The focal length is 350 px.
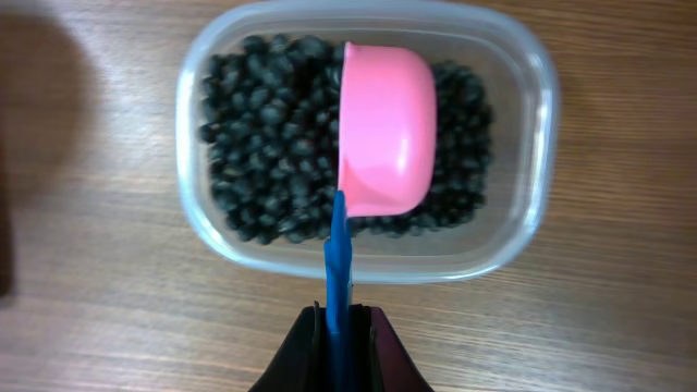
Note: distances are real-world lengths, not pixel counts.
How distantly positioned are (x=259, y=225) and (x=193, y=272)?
104mm

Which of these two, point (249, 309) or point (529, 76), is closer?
point (529, 76)

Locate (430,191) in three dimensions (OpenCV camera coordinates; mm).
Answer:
(46, -2, 191)

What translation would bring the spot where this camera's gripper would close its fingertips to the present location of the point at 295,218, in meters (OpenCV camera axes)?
(-0.023, -0.024, 0.073)

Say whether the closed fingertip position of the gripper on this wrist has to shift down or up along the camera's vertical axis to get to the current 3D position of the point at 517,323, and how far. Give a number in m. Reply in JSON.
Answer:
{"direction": "down", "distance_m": 0.050}

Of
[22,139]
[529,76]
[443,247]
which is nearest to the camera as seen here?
[529,76]

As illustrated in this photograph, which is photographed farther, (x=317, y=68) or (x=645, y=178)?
(x=645, y=178)

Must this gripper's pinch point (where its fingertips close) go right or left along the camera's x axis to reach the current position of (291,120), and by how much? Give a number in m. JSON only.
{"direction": "left", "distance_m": 0.024}

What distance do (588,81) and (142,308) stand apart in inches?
12.82

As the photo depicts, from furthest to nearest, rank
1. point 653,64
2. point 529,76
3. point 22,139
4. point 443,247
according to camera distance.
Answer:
point 22,139 > point 653,64 > point 443,247 > point 529,76

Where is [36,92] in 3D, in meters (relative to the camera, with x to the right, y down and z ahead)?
(-0.202, -0.068, 0.229)

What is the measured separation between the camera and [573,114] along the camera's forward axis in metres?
0.212

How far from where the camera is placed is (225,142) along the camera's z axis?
15.9 cm

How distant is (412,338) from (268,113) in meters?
0.174

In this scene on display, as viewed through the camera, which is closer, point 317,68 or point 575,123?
point 317,68

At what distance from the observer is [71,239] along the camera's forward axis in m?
0.241

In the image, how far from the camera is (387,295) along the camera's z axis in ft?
0.767

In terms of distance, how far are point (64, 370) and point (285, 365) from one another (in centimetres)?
29.0

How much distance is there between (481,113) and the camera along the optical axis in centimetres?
17.9

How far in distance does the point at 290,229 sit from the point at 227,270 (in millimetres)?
95

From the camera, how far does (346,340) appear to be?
7.6 cm

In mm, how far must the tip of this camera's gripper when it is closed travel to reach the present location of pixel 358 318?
14

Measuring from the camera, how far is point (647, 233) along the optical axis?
219 mm

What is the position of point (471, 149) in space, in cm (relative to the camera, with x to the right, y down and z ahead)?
(6.6, -2.4, 18.5)

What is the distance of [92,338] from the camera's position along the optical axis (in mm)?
251

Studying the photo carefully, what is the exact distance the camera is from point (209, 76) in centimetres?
15.3

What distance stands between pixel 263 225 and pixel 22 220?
0.654ft
